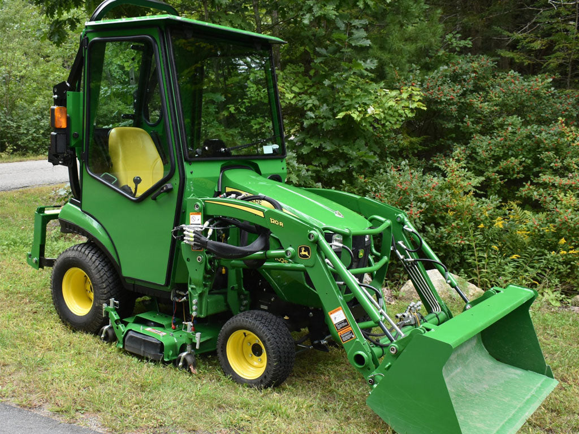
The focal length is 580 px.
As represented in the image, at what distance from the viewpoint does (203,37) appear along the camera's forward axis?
4215 mm

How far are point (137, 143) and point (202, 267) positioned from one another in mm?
1187

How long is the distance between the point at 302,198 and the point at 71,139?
6.27ft

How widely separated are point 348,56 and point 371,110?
3.15 ft

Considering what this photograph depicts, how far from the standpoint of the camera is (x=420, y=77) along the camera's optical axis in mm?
9148

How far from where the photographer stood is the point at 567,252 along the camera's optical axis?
613 centimetres

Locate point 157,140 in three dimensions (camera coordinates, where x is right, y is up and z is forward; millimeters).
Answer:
(-956, 551, 4191)

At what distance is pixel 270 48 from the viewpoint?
15.4 ft

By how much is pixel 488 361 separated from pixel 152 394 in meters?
2.19

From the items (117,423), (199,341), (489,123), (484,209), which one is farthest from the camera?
(489,123)

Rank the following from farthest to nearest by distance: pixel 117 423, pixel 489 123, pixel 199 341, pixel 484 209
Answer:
pixel 489 123
pixel 484 209
pixel 199 341
pixel 117 423

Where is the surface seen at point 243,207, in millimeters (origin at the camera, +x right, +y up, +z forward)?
(-291, 60, 3701)

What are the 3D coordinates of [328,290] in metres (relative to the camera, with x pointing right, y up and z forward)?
(0.23, -0.43, 3.42)

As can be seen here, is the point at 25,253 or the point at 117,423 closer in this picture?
the point at 117,423

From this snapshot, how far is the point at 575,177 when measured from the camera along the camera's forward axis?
7.25 m

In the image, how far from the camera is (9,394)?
364cm

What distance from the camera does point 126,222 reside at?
4336 mm

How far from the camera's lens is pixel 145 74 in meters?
4.27

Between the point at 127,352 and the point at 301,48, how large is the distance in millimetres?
4512

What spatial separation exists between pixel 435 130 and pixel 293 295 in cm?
663

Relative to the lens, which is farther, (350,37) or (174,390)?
(350,37)

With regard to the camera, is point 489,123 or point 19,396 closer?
point 19,396

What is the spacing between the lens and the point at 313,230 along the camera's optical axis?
3434 millimetres
